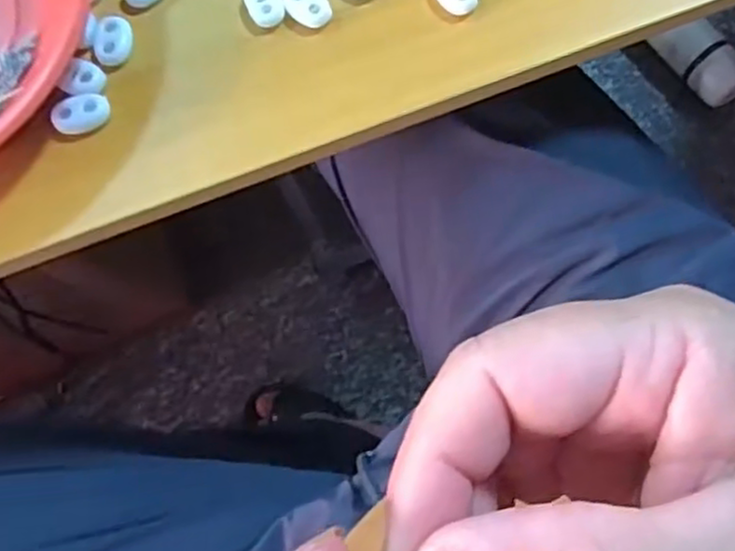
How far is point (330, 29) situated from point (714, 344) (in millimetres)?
237

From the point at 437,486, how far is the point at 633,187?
0.229 meters

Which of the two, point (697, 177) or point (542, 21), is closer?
point (542, 21)

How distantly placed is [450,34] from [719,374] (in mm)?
221

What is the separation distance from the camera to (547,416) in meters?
0.114

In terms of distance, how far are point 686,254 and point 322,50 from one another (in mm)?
181

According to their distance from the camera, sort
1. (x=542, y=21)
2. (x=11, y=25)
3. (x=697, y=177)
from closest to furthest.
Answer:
(x=542, y=21) → (x=11, y=25) → (x=697, y=177)

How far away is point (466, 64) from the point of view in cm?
29.1

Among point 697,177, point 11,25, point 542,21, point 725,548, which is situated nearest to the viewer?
point 725,548

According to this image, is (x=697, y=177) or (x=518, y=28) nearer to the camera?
(x=518, y=28)

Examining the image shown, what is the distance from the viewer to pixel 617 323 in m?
0.114

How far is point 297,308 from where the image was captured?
0.845 m

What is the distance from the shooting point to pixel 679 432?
0.110 metres

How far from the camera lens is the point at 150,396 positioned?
0.839 metres

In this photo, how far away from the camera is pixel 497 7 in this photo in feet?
0.953

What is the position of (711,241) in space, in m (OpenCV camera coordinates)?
(0.153, -0.015, 0.291)

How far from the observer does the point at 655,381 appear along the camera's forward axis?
4.37 inches

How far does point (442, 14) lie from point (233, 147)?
0.104 m

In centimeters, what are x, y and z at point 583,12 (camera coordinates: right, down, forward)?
(9.3, -11.3, 28.6)

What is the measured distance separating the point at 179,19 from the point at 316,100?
71mm

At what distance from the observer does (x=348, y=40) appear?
0.985ft

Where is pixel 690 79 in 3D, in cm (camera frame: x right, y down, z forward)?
(39.7, -24.1, 80.0)
